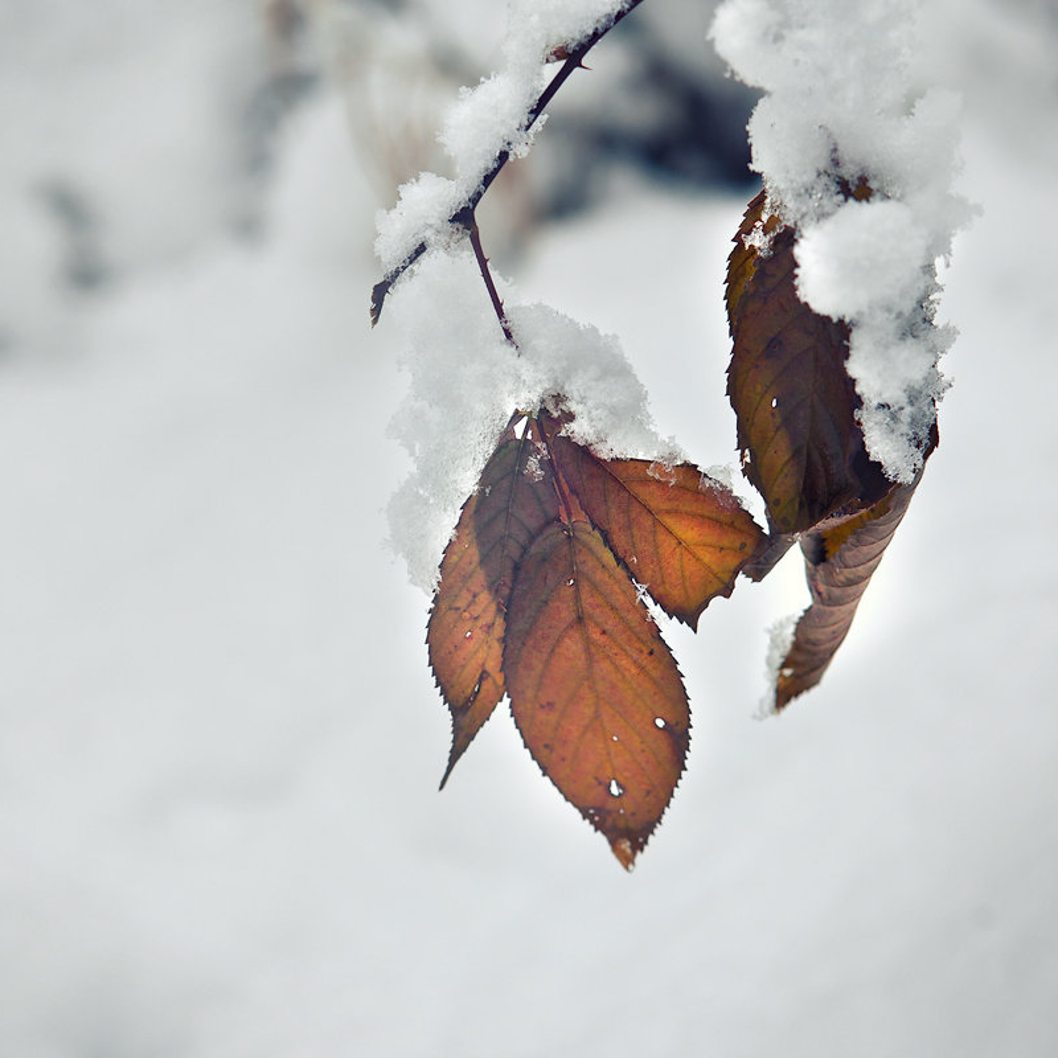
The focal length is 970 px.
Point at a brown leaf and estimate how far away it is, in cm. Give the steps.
Position in the image: (483, 583)
Edges: (442, 780), (521, 431)
Apparent size = √((521 − 442)² + (780 − 431)²) = 358 px
Physical size ≈ 4.8 cm
Depth = focal length × physical size / apparent size = 970 × 4.8 / 358 = 13.0 cm
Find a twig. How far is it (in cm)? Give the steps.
Position in the image: (488, 278)
Edges: (467, 220), (517, 352)
Apparent size = √((517 − 467)² + (352 − 220)²) = 141 px
Physical size ≈ 1.9 cm
Depth = focal length × physical size / apparent size = 970 × 1.9 / 141 = 13.1 cm
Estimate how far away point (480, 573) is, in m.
0.129
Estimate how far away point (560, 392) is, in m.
0.132
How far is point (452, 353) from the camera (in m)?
0.137
